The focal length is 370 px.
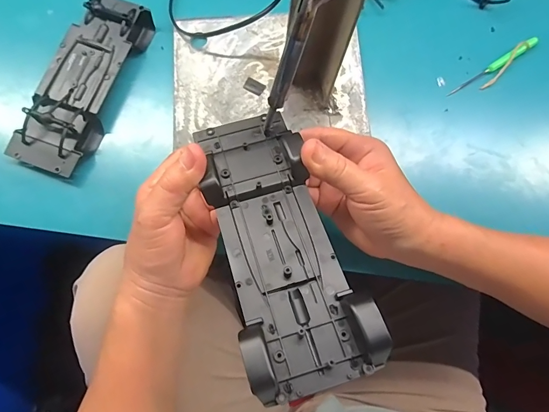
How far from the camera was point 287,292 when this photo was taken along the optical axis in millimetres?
234

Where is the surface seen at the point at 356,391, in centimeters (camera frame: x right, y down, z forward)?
(10.1, 22.9, 46.0)

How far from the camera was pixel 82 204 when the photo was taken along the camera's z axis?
35.1 centimetres

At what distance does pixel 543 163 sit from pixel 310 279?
0.30 metres

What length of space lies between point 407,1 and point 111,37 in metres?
0.32

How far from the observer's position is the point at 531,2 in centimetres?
40.6

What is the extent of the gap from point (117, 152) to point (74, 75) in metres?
0.09

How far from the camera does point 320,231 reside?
0.25 meters

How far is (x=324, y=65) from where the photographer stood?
0.34 m

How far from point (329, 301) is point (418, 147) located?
21.6 centimetres

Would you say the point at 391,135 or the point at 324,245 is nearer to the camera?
the point at 324,245

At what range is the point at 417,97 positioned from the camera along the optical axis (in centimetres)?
38.8

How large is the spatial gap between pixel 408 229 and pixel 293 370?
5.14 inches

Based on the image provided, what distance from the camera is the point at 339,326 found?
224 mm

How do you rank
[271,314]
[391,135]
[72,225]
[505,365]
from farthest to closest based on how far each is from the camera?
[505,365], [391,135], [72,225], [271,314]

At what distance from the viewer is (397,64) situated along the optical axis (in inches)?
15.49

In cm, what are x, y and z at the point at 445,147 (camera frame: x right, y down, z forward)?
(17.1, -5.9, 37.2)

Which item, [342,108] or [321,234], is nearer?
[321,234]

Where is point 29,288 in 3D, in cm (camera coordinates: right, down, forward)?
(-59.5, 20.1, 87.5)

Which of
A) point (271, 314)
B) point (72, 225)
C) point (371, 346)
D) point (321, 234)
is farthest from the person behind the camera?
point (72, 225)

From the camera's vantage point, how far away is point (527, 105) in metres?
0.38

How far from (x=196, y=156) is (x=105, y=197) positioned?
166 mm

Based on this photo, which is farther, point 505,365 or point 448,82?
point 505,365
